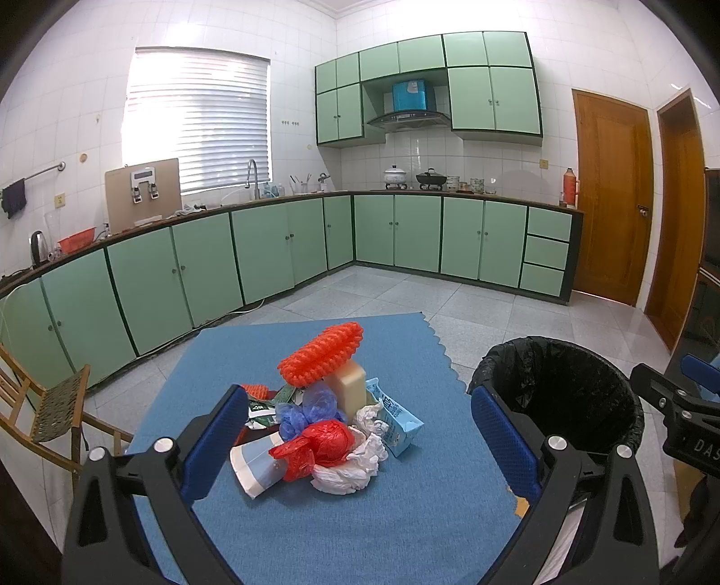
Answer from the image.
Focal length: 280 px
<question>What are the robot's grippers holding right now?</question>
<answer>Nothing that can be seen</answer>
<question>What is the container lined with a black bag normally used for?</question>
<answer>It is normally used for collecting rubbish.</answer>
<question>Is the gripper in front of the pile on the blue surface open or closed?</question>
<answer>It looks open</answer>
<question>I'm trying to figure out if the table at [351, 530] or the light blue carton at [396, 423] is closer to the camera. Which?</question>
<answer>the table</answer>
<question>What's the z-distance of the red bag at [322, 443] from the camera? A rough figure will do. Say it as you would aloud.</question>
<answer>twenty-six centimetres</answer>
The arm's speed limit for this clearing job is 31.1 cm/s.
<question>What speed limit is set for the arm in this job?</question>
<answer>31.1 cm/s</answer>
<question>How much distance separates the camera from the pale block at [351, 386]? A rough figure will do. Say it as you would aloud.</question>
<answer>thirty-three centimetres</answer>
